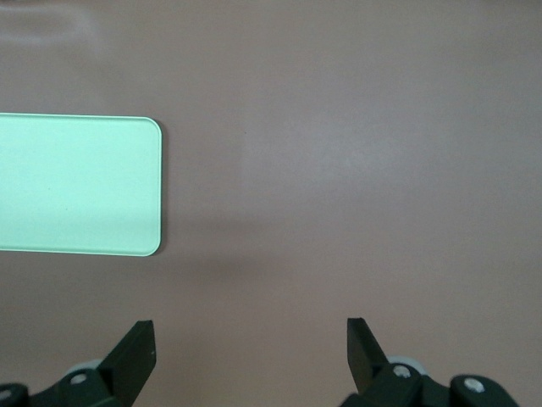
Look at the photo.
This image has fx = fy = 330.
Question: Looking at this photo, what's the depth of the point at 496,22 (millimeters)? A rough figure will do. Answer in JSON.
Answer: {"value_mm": 588}

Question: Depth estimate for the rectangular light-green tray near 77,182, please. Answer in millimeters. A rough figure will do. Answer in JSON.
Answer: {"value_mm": 632}

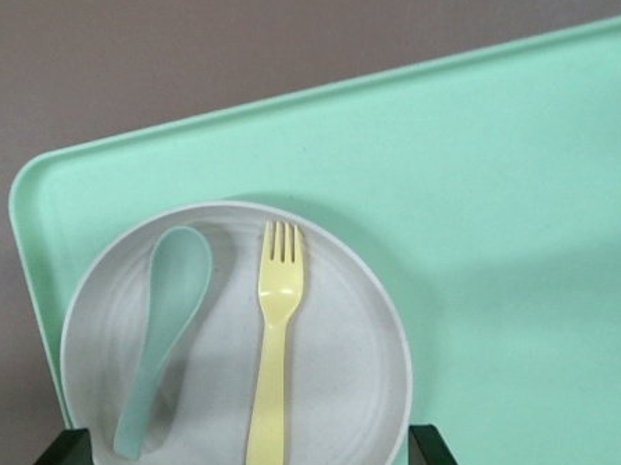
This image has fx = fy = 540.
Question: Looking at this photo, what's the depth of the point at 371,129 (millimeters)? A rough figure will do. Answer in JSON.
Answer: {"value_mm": 294}

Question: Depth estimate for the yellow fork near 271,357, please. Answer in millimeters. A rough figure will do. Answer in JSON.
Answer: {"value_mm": 306}

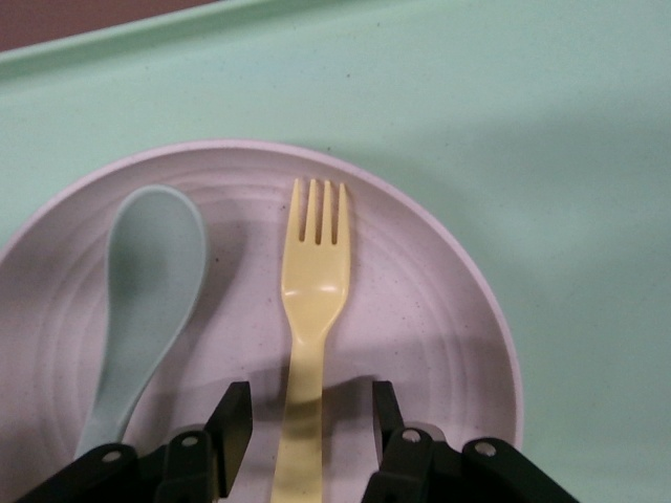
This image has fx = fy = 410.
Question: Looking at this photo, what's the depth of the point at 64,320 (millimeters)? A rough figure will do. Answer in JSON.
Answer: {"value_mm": 154}

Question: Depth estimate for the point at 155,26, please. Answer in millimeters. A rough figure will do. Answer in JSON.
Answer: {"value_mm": 143}

